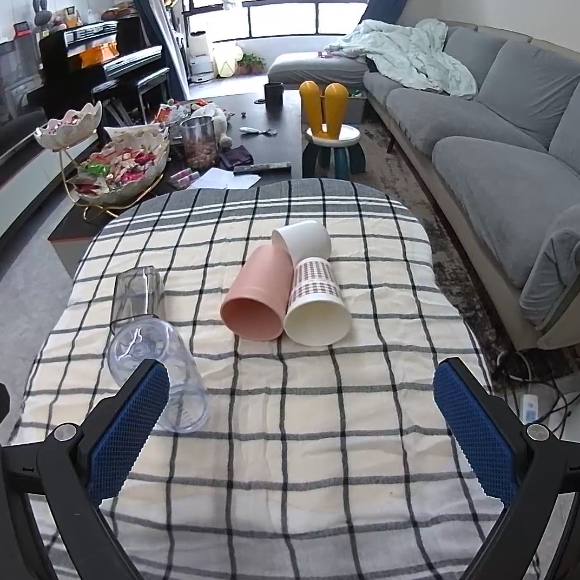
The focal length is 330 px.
**How far are the checked cloth near (324, 478) and the pink cup near (243, 317) from each other?**
20.1 centimeters

**Camera-to-white paper cup near (318, 317) range?**
35.4 centimeters

**Figure out whether the checked cloth near (324, 478) or the pink cup near (243, 317) is nearer the camera.**
The checked cloth

**How long would the pink cup near (243, 317) be if I held it up to a ruler?**
12.0 centimeters

**How wide is the pink cup near (243, 317) where the fingers would close on it?**
6.4 centimeters

